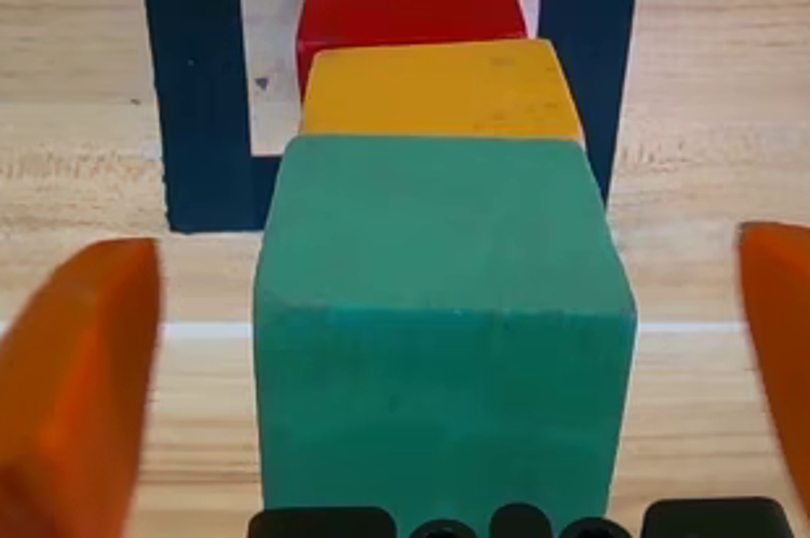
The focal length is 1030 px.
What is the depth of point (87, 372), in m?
0.11
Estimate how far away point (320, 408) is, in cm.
11.4
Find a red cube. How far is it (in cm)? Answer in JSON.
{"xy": [364, 6], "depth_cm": 19.3}
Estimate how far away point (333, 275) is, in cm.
11.3
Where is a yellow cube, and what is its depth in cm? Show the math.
Pixel: (502, 87)
Edges: (309, 85), (568, 90)
Apparent span = √((568 - 309)² + (90 - 85)²) = 259 px
True span ≈ 3.9 cm
Distance = focal length · true span / apparent span = 1030 · 3.9 / 259 = 15.5 cm
